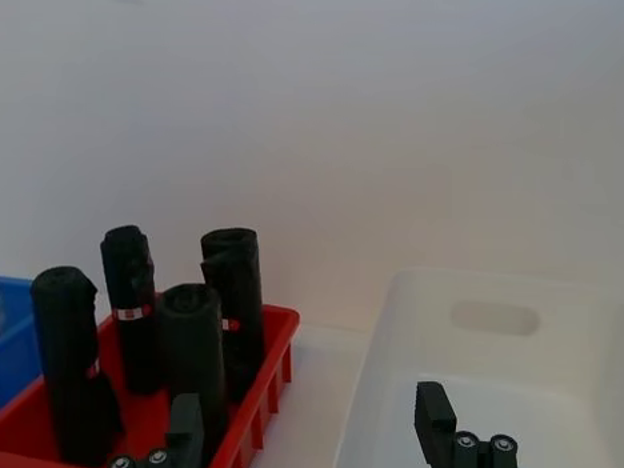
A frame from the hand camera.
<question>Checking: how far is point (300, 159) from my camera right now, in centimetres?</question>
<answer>55.2</answer>
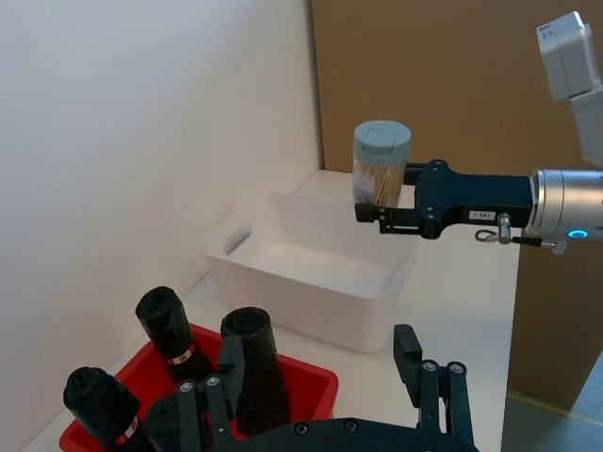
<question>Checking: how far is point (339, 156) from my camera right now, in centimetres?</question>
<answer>96.9</answer>
